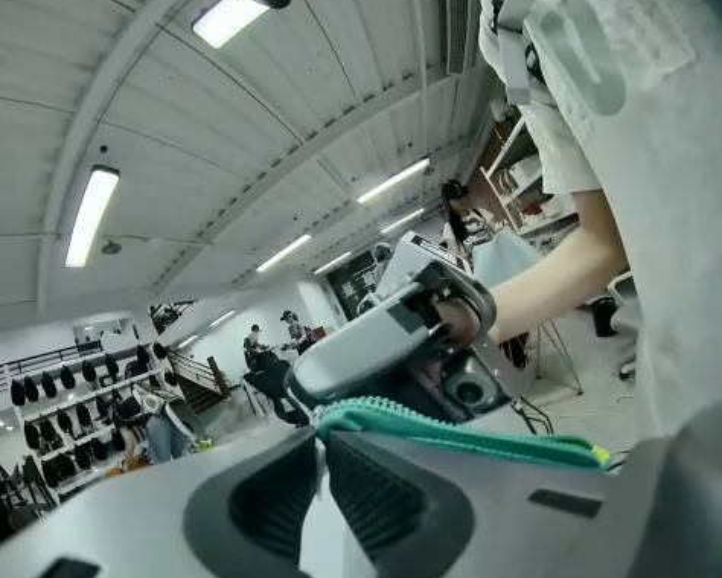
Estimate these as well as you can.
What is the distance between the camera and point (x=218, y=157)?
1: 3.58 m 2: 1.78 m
2
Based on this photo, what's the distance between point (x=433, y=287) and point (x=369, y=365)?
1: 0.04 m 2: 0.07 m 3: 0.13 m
2
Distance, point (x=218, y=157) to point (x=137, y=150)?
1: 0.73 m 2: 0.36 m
1
